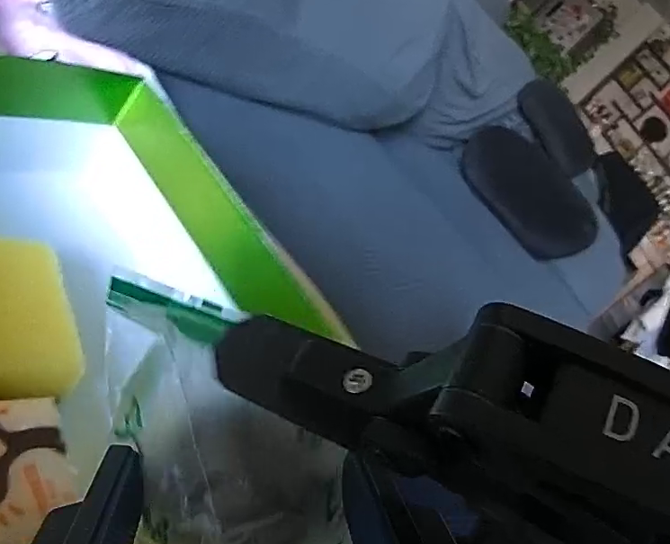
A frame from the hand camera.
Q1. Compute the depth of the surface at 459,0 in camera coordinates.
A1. Around 88.5 cm

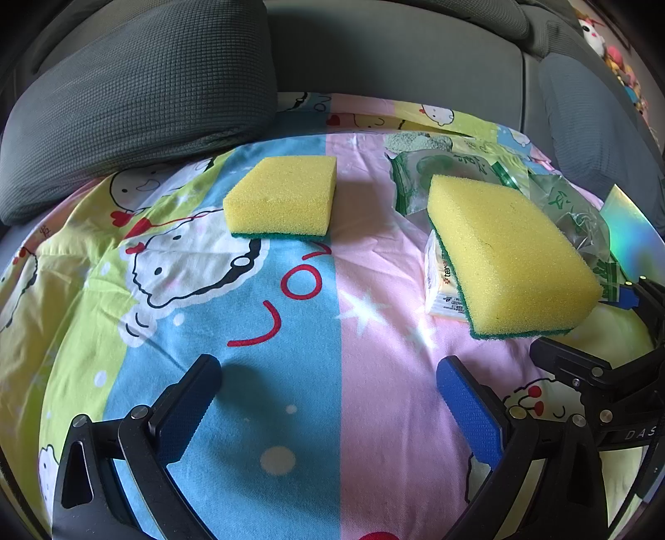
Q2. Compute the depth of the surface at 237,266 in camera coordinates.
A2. Around 14.5 cm

